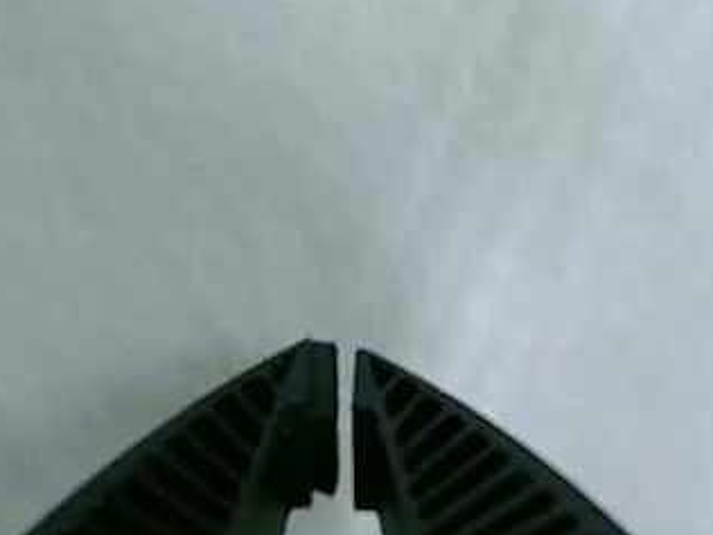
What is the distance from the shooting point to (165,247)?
0.144 m

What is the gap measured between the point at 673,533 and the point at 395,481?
51mm

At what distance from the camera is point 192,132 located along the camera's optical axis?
5.62 inches

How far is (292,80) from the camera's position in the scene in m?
0.140

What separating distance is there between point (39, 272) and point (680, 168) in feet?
0.295

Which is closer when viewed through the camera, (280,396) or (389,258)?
(280,396)

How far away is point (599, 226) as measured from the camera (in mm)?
135

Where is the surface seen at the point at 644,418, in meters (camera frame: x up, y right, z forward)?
(-0.020, 0.038, 0.135)

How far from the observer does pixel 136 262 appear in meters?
0.144

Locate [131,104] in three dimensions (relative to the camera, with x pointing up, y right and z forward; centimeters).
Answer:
(2.3, -3.2, 14.4)

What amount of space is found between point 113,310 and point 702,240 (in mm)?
81

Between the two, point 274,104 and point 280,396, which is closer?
point 280,396

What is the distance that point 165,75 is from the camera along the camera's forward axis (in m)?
0.143

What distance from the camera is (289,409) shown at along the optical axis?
0.380 ft

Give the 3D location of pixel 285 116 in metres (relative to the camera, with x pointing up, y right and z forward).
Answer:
(0.021, -0.010, 0.141)

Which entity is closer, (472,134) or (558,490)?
(558,490)

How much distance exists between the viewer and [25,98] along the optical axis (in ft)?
0.479

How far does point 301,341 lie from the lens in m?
0.134

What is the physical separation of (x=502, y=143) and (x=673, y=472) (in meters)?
0.049

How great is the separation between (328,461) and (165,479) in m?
0.029

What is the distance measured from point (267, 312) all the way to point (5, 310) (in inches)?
1.49
